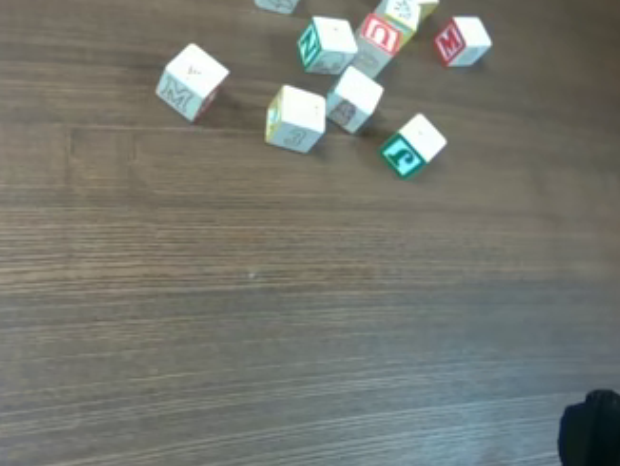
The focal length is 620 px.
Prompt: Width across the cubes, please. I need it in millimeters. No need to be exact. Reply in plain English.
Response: To grasp the cubes, the gripper must open about 43 mm.

